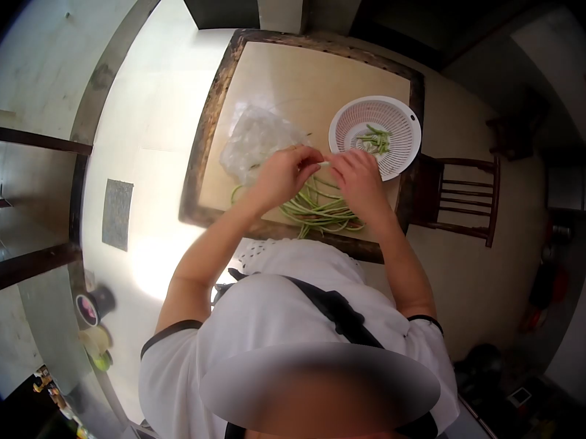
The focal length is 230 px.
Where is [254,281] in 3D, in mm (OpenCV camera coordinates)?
(-48, 77, 269)

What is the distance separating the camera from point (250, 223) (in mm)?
319

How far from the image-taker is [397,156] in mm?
592

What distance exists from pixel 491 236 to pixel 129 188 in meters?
2.103

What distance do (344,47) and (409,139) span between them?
413 mm

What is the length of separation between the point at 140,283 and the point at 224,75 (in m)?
1.447

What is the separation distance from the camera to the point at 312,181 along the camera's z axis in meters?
0.630

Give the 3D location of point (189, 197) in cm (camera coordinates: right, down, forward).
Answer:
(-32.2, -6.9, 64.5)

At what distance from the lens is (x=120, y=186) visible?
4.135ft

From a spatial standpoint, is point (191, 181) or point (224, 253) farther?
point (191, 181)

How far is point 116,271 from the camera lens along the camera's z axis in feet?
4.282

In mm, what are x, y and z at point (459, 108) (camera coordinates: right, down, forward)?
(1439, -969, 1380)

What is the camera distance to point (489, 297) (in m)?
1.850

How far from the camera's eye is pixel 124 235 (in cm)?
129.4

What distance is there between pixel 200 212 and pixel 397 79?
799mm

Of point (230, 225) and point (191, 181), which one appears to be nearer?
point (230, 225)

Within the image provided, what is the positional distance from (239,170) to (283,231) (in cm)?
22.8

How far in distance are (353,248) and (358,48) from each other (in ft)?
2.296

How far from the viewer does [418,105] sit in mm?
620

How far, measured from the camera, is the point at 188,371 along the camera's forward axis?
0.151 m
